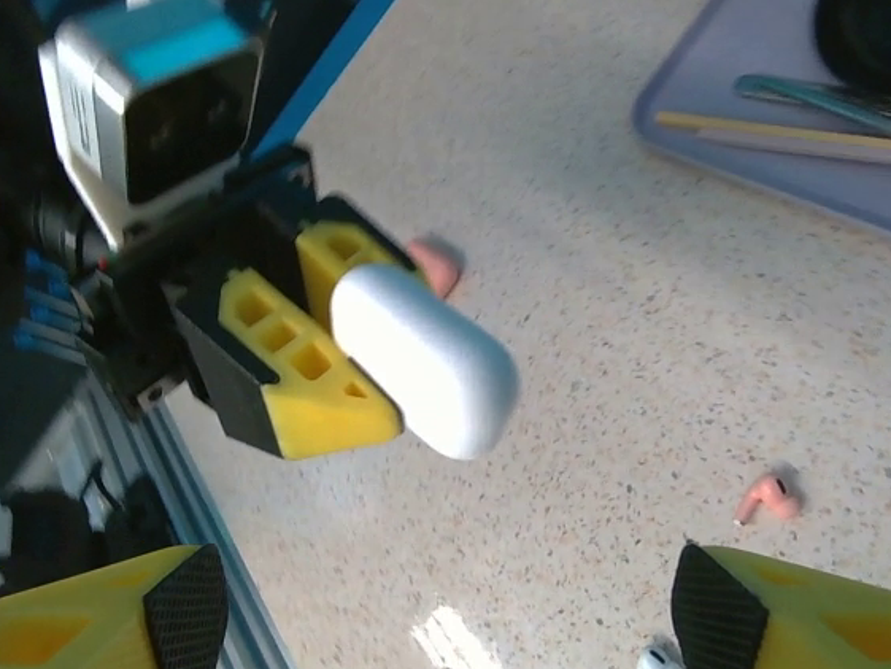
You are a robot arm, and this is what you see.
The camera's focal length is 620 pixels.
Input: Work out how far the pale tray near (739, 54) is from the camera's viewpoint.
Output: Estimated at 40.3 cm.
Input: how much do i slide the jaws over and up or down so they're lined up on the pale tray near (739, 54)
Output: Just 19.3 cm to the right and 6.5 cm up.
